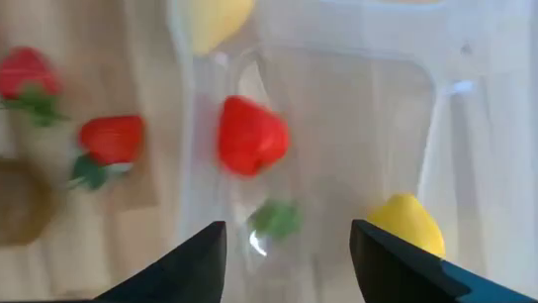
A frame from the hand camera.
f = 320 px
1. Relative move from jaws to the red strawberry @ (251, 136) in centimeters? Reply in plain English.
Estimate: 1.6 cm to the left, 2.0 cm up and 5.7 cm forward.
2. How much lateral travel brings the tool tip in line with the yellow fruit @ (404, 227) in centimeters? Tell me briefly.
Roughly 5.8 cm to the right for the yellow fruit @ (404, 227).
3. What advance is still needed to bring the fingertips level with the yellow fruit @ (404, 227) in centimeters? Tell me briefly.
Still 3.9 cm.
